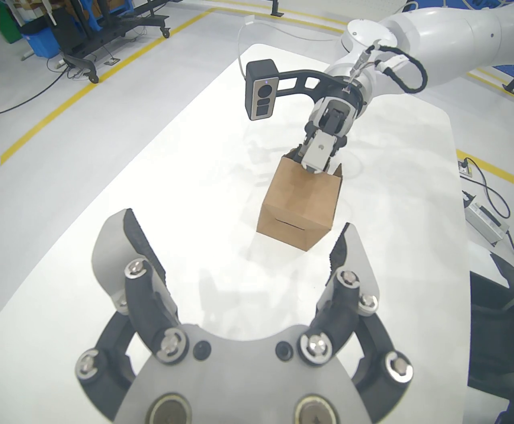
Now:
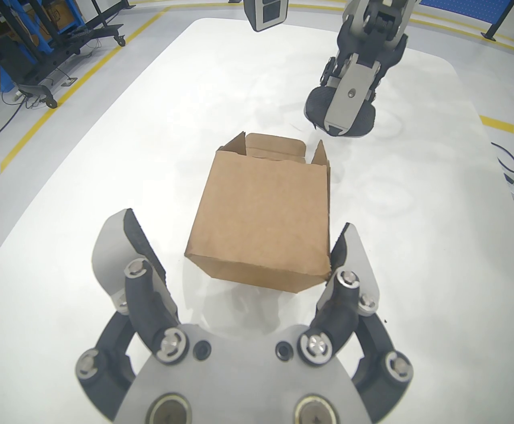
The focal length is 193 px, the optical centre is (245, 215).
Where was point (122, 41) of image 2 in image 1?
[167, 33]
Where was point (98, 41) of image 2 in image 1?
[145, 29]
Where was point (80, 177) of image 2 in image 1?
[168, 152]
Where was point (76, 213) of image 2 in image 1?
[166, 175]
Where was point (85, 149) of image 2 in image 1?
[171, 133]
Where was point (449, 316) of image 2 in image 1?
[399, 279]
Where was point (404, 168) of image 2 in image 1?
[389, 187]
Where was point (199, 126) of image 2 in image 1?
[253, 133]
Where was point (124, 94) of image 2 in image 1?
[198, 97]
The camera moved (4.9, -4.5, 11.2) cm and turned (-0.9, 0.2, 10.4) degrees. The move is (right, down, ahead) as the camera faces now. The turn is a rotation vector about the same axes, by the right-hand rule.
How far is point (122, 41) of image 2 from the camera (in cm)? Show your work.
Match in image 1: (167, 33)
Lens distortion: too large to triangulate
Depth ≈ 173.3 cm
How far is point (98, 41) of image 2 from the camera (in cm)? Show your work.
Match in image 1: (145, 29)
Lens distortion: too large to triangulate
Depth ≈ 186.4 cm
